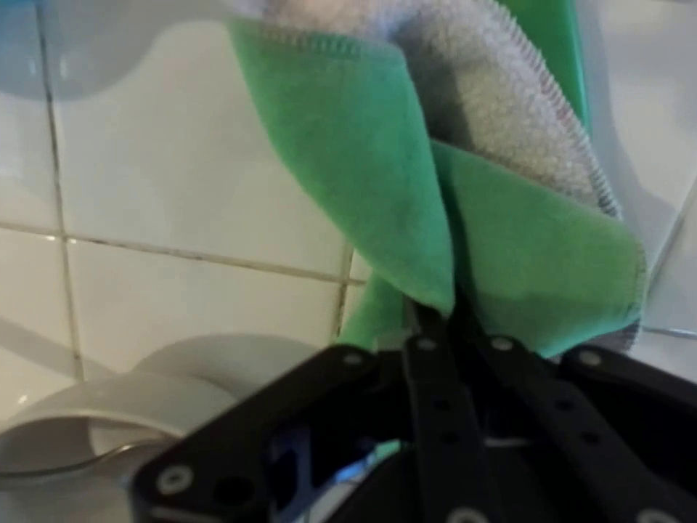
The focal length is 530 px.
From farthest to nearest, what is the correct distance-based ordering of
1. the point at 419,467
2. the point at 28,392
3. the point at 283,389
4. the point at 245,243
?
the point at 28,392 → the point at 245,243 → the point at 283,389 → the point at 419,467

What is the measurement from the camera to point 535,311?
153 mm

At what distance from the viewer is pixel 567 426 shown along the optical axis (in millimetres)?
92

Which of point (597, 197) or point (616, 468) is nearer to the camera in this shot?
point (616, 468)

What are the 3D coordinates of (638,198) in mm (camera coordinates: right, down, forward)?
(99, -22, 185)

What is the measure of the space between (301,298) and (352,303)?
0.067ft

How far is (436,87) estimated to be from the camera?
5.74 inches

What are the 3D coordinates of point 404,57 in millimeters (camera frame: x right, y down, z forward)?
(14, -51, 132)

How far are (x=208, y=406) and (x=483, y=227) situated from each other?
0.381 ft

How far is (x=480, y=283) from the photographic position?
152 mm

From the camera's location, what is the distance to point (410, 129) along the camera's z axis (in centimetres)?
13.5

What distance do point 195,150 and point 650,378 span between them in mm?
154

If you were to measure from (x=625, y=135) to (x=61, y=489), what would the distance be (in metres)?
0.244

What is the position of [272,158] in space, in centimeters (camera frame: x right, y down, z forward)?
(-2.7, -3.6, 18.8)

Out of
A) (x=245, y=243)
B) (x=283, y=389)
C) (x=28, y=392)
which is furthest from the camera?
(x=28, y=392)

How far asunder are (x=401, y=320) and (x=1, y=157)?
15.8 cm

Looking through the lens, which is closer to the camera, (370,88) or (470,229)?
(370,88)

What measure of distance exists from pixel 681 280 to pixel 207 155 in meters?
0.178

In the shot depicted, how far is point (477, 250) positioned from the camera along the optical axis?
151 millimetres

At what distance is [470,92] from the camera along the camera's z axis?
0.478 feet

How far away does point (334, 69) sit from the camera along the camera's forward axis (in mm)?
125

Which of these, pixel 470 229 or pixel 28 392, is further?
pixel 28 392

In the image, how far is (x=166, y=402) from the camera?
18.1 cm
